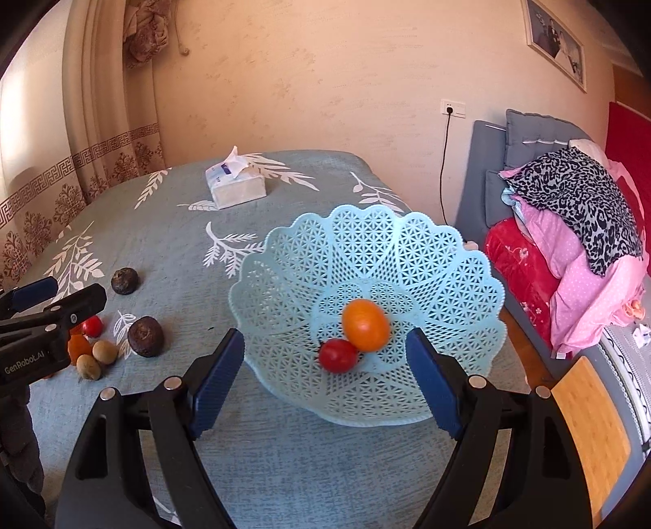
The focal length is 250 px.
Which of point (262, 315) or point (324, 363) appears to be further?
point (262, 315)

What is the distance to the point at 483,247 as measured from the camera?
1.26 metres

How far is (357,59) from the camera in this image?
86.9 cm

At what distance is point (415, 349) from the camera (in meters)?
0.10

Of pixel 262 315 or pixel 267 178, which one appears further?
pixel 267 178

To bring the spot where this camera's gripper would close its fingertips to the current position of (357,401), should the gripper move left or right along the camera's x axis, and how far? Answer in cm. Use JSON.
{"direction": "right", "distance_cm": 2.2}

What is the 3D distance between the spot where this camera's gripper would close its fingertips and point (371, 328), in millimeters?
59

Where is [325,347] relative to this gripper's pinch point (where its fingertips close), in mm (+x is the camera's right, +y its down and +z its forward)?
(1, 22, 46)

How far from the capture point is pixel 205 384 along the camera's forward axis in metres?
0.07

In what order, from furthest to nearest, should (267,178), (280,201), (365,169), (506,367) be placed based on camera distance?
(365,169) → (267,178) → (280,201) → (506,367)

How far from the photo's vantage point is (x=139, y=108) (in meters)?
0.74

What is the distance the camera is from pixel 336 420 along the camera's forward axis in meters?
0.11

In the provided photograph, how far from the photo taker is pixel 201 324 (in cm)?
21.7

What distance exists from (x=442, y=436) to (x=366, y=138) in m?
1.26

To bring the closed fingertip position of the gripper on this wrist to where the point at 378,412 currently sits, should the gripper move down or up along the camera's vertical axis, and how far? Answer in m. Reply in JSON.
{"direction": "down", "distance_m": 0.049}

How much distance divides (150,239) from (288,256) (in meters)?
0.26

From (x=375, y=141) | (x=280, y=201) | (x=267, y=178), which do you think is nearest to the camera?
(x=280, y=201)

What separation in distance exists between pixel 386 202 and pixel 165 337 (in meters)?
0.36

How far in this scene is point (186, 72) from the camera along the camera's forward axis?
30.12 inches

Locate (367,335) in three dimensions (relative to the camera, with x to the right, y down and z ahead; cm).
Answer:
(3.3, 5.0, 17.6)

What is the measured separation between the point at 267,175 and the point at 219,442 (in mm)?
483

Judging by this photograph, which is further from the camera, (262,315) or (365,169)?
(365,169)

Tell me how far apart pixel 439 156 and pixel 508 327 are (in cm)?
101.5

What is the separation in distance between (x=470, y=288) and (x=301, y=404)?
16.8cm

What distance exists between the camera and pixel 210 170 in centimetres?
43.6

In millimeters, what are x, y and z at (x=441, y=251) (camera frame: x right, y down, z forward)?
(118, -16, 228)

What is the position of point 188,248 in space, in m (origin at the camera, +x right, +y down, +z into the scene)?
(-0.185, -0.026, 0.312)
